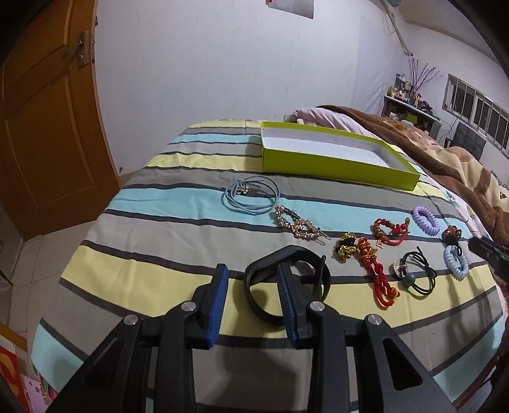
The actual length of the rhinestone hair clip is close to 5.0 cm.
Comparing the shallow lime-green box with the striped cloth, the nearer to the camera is the striped cloth.
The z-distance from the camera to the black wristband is 13.9 cm.
